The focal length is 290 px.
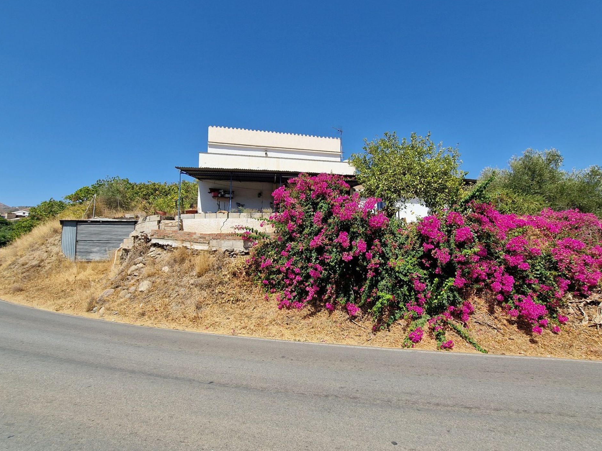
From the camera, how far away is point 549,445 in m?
3.01

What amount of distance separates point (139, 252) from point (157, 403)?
1025 centimetres

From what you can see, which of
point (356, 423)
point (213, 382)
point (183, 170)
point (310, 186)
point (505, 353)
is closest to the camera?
point (356, 423)

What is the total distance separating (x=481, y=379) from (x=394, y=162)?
9.54m

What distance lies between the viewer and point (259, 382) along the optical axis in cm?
444

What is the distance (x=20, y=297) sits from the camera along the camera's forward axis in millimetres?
13104

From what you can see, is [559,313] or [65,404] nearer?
[65,404]

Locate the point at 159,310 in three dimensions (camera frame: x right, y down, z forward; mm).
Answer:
(-4475, 2676, 9257)

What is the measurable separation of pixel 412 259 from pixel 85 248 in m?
18.2

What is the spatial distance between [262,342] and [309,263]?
2.49m

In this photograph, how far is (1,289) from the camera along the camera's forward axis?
580 inches

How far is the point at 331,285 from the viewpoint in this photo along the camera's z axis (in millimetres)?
8204

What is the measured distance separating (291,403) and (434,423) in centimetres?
172

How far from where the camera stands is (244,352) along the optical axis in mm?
5997

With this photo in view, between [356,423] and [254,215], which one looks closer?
[356,423]

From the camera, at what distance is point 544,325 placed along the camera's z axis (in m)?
6.98

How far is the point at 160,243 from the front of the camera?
12118 millimetres

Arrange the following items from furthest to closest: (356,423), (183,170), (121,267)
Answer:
(183,170) > (121,267) > (356,423)

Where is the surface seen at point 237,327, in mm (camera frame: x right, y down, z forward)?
(-1725, 2784, 8005)

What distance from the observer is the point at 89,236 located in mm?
17128

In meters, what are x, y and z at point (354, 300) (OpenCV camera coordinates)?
(1.51, 2.10, 8.18)

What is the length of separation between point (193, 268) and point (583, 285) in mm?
11596

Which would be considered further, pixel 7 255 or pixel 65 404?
pixel 7 255
